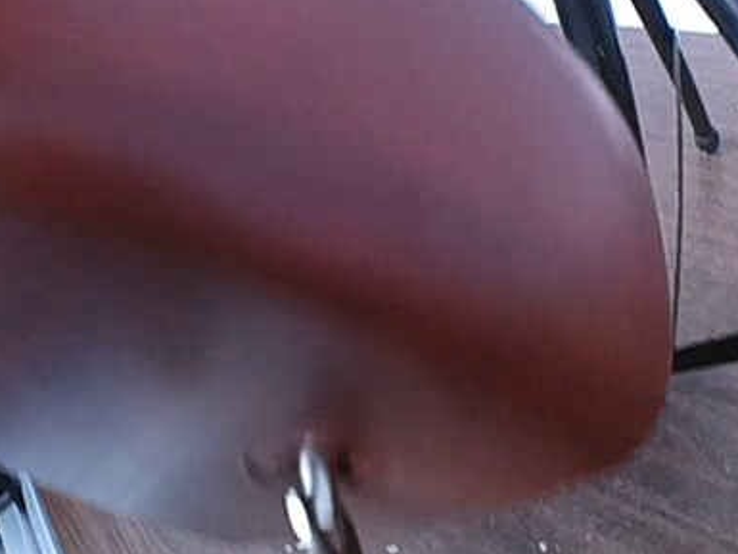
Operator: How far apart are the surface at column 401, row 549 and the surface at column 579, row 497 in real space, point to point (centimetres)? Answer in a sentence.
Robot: The estimated distance from the surface at column 579, row 497 to the surface at column 401, row 549 is 8.7 centimetres.
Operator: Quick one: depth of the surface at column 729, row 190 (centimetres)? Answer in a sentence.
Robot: From the viewpoint of this photo, the surface at column 729, row 190 is 38.2 centimetres away.
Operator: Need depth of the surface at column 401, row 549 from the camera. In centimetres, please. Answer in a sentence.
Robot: The depth of the surface at column 401, row 549 is 28.9 centimetres.
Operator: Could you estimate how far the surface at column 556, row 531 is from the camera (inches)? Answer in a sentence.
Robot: In this image, the depth of the surface at column 556, row 531 is roughly 10.4 inches.
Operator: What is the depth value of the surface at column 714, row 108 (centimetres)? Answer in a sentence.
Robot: Measured from the camera, the surface at column 714, row 108 is 45.6 centimetres away.
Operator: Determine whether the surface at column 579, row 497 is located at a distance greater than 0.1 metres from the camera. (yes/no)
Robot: yes
